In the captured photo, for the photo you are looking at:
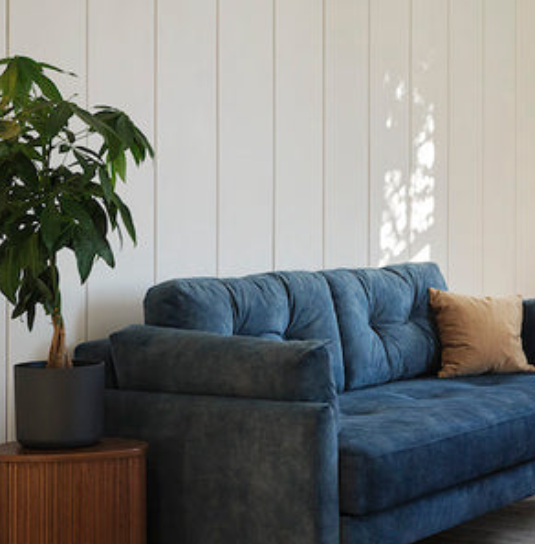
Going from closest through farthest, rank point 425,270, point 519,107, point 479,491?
point 479,491 → point 425,270 → point 519,107

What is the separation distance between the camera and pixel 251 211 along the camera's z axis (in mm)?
5171

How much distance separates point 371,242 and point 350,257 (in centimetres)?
17

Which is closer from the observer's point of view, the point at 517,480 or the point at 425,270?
the point at 517,480

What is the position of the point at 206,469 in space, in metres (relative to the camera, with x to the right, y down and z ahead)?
(-0.17, 0.55, 4.00)

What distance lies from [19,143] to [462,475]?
171cm

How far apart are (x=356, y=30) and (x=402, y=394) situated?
1.61m

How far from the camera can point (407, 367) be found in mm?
5396

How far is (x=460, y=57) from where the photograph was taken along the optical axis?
21.2ft

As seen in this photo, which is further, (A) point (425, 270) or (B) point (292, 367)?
(A) point (425, 270)

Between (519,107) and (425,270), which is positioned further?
(519,107)

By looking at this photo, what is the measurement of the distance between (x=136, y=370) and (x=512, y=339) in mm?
1917

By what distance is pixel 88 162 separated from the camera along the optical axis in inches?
150

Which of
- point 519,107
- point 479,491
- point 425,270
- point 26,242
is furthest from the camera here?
point 519,107

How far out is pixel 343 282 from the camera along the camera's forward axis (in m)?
5.17

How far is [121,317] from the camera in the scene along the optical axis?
4.60m

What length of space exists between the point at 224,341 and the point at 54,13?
1.14m

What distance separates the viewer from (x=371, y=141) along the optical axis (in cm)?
584

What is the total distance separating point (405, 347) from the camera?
17.7 feet

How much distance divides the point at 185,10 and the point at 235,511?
5.89ft

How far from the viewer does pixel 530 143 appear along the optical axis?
7.08m

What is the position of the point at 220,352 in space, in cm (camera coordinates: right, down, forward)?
(-13, 23, 403)

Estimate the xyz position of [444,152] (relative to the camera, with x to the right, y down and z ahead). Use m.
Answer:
(0.79, -0.53, 6.32)
